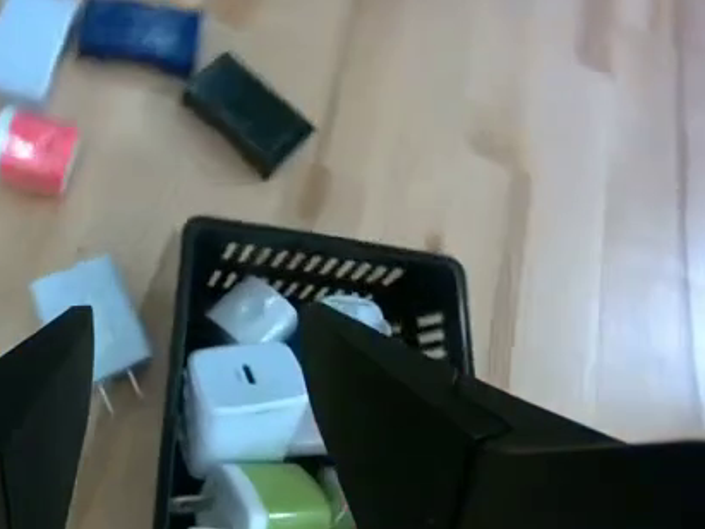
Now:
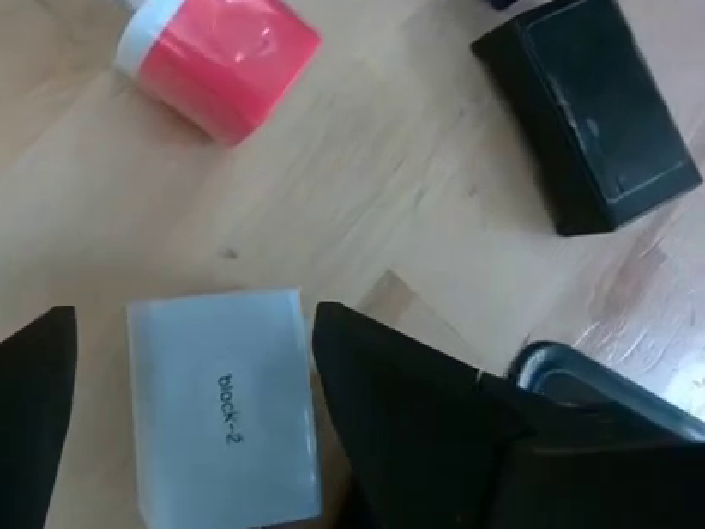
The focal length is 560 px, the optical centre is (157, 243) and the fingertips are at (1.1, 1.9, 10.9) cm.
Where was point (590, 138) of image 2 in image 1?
[247, 127]
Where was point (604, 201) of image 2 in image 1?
[265, 157]
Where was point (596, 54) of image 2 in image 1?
[234, 87]
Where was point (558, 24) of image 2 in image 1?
[210, 80]
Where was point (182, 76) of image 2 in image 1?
[17, 173]
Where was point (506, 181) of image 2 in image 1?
[224, 163]
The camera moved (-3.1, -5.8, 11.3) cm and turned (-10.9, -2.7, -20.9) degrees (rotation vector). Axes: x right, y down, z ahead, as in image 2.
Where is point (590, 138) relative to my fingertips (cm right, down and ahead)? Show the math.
In image 1: (247, 127)
Lens distortion: small
Without the rotation = (247, 127) rotated by (10.9, 2.7, 20.9) degrees = (337, 59)
Shift in x = 337 − 590 = -253 px
Pixels from centre = 337 − 157 = 180 px
Depth = (focal length × move right − pixels from centre × move ahead) ÷ shift = (560 × (-3.1) − 180 × 11.3) ÷ (-253) = (-1736 − 2034) ÷ (-253) = -3770 ÷ (-253) = 14.9 cm
Right of the camera ≈ 11.7 cm
Down from the camera ≈ -2.9 cm
From the fingertips = (right, down, depth) − fingertips = (11.7, -2.9, 14.9) − (1.1, 1.9, 10.9) = (10.6, -4.8, 4.0) cm
Would closing now pinch that exact spot? no
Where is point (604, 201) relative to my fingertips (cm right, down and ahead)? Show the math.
In image 1: (265, 157)
Lens distortion: small
Without the rotation = (265, 157) rotated by (10.9, 2.7, 20.9) degrees = (342, 97)
Shift in x = 342 − 604 = -262 px
Pixels from centre = 342 − 157 = 185 px
Depth = (focal length × move right − pixels from centre × move ahead) ÷ shift = (560 × (-3.1) − 185 × 11.3) ÷ (-262) = (-1736 − 2090.5) ÷ (-262) = -3826.5 ÷ (-262) = 14.6 cm
Right of the camera = (x − centre x) × depth ÷ focal length = (604 − 157) × 14.6 ÷ 560 = 11.7 cm
Down from the camera = (y − centre y) × depth ÷ focal length = (201 − 243) × 14.6 ÷ 560 = -1.1 cm
From the fingertips = (right, down, depth) − fingertips = (11.7, -1.1, 14.6) − (1.1, 1.9, 10.9) = (10.6, -3.0, 3.7) cm
Would closing now pinch that exact spot? no
